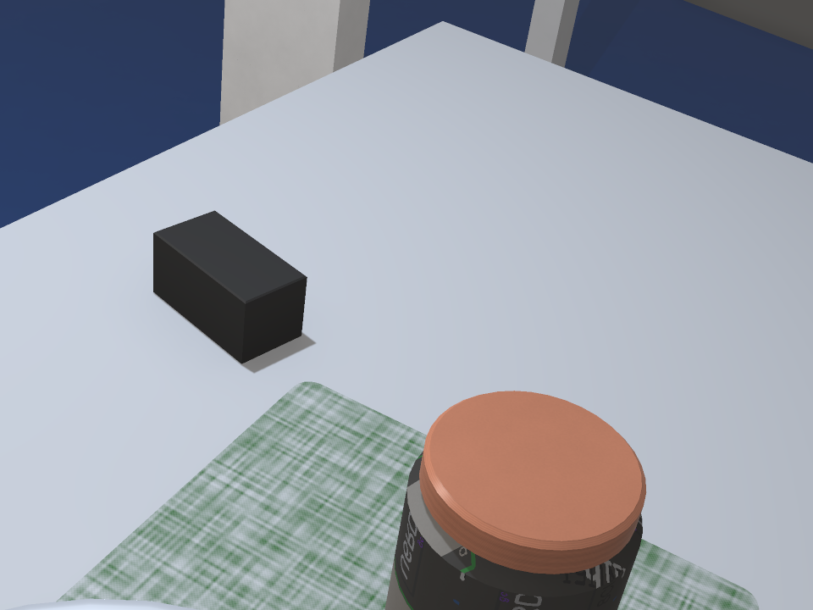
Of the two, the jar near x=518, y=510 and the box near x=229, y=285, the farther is the box.
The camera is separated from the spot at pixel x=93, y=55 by 2318 millimetres.
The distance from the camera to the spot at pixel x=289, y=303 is 589 millimetres.
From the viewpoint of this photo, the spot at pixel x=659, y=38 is 2788 millimetres away.
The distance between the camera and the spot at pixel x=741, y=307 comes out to 689 millimetres.
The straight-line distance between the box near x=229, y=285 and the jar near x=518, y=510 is 247 millimetres.
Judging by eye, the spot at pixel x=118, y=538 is 485 millimetres from the camera.
